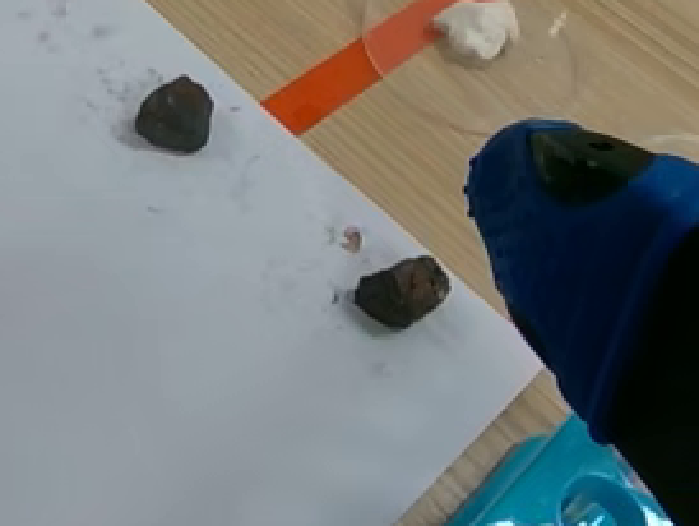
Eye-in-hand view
Estimate depth: the spot at pixel 470,302. [centimetres] Tell me briefly. -> Roughly 34.6 centimetres.
Estimate depth: the spot at pixel 108,297. [centimetres] Tell me briefly. -> Roughly 31.2 centimetres.
Estimate depth: the spot at pixel 562,465. [centimetres] Tell me briefly. -> Roughly 30.8 centimetres.
Estimate depth: the spot at pixel 417,391. [centimetres] Tell me briefly. -> Roughly 32.4 centimetres.
Estimate depth: the spot at pixel 394,458. [centimetres] Tell me briefly. -> Roughly 31.0 centimetres.
Estimate depth: the spot at pixel 136,325. [centimetres] Tell me briefly. -> Roughly 31.0 centimetres.
Checking: how far is the spot at pixel 552,62 from my camera right now in centimetres? Answer in a sentence. -> It's roughly 42.0 centimetres from the lens.
